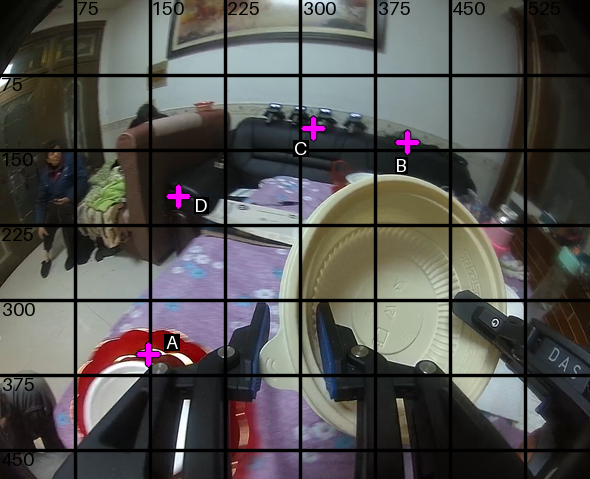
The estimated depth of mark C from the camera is 137.9 centimetres.
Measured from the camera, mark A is 18.8 centimetres away.
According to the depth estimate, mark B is 131.9 centimetres from the camera.
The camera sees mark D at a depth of 115.1 centimetres.
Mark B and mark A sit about 171.9 centimetres from each other.
